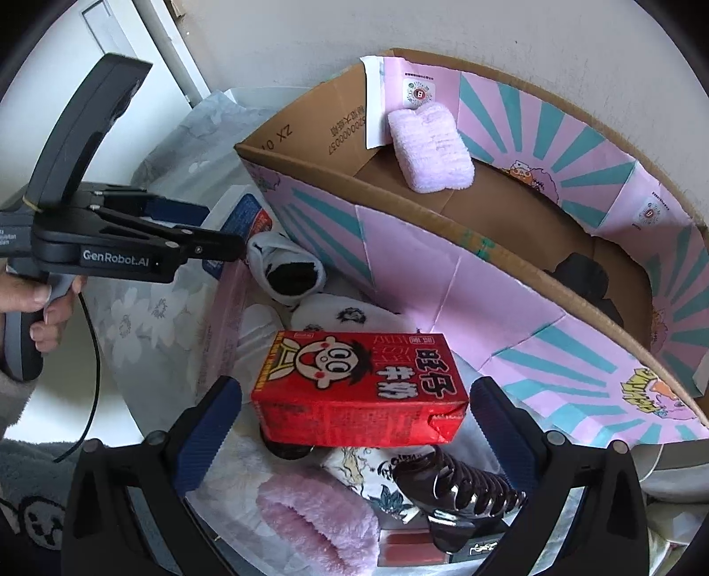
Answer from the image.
the red rectangular milk carton at pixel (359, 390) or the surface at (528, 277) nearer camera - The surface at (528, 277).
depth reading for the pink-and-teal cardboard box at pixel (443, 283) - 10.1 cm.
range to the surface at (485, 299) - 9.0 cm.
the surface at (368, 283) z distance from camera - 14.9 cm.
farther from viewpoint the surface at (399, 162) vs the surface at (410, 481) - The surface at (399, 162).
far object the surface at (513, 289) vs the surface at (406, 137) - The surface at (406, 137).
straight-line distance the pink-and-teal cardboard box at pixel (443, 283) to the red rectangular milk carton at pixel (359, 390) - 5.0 cm.
